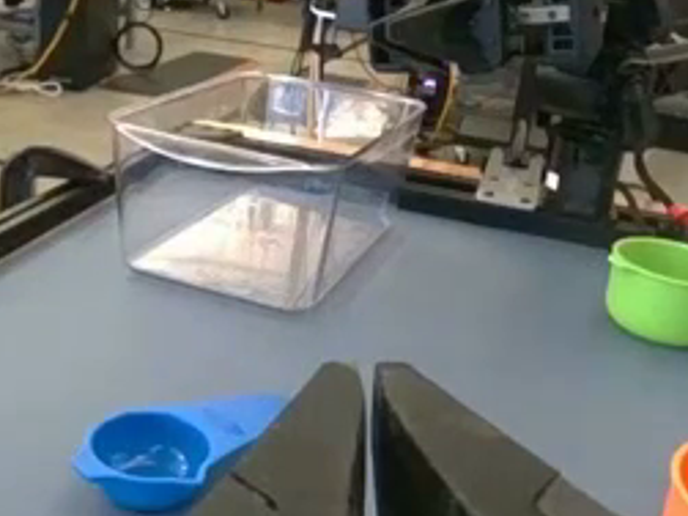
Q1. Does the point at x=360, y=333 sit beyond the 42 cm mark from the camera?
1: Yes
2: No
A1. 1

Q2. What's the range from the camera to the point at x=15, y=201?
1: 66.2 cm
2: 34.2 cm
A2. 1

Q3. How far off is the point at x=283, y=116 from whoever took this picture?
1: 163.4 cm
2: 75.4 cm
A3. 2

Q4. Camera distance of the point at x=609, y=218?
1: 73.8 cm
2: 37.9 cm
3: 279.9 cm
4: 143.7 cm
A4. 1

Q5. the depth at the point at x=146, y=487?
1: 16.8 cm
2: 70.4 cm
3: 34.4 cm
A5. 3

